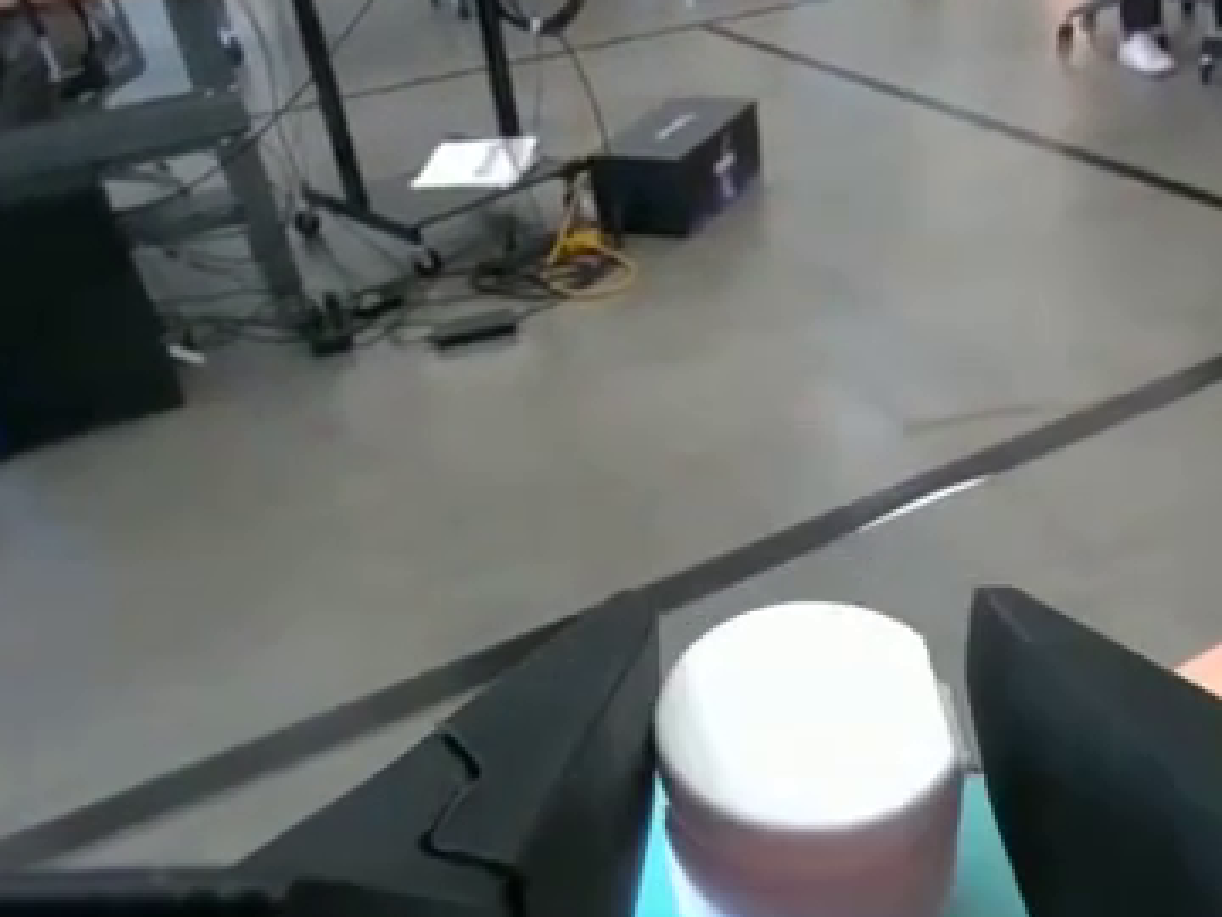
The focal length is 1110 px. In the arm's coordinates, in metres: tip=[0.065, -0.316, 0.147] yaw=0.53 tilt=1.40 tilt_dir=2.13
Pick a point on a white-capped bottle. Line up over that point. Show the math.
White-capped bottle: pixel (809, 789)
Going straight down, the gripper lands at: (840, 640)
Offset right in the image ~ -0.005 m
Offset up in the image ~ -0.022 m
Image right, in the arm's axes = (cos(yaw), sin(yaw)) = (cos(0.53), sin(0.53)) = (0.863, 0.506)
Image up, in the arm's axes = (-sin(yaw), cos(yaw)) = (-0.506, 0.863)
Move = offset right * image right + offset up * image up = -0.005 * (0.863, 0.506) + (-0.022) * (-0.506, 0.863) = (0.007, -0.022) m
Goal = tip + move = (0.065, -0.316) + (0.007, -0.022) = (0.072, -0.338) m
Length of the move = sqrt(0.007**2 + (-0.022)**2) = 0.023 m
Already lined up (within 0.02 m)? 0.023 >= 0.02, so no
